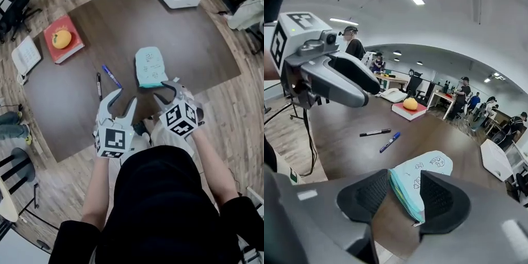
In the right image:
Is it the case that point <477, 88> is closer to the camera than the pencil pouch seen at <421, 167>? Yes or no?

No.

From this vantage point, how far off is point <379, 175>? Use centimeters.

The camera is 9.3 centimeters from point <379, 175>.

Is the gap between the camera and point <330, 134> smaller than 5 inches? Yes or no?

No.

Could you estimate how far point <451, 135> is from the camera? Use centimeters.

Around 50.7 centimeters.

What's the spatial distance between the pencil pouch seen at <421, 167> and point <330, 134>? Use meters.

Just about 0.360 meters.

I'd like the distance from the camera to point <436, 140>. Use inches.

Point <436, 140> sits about 16.8 inches away.

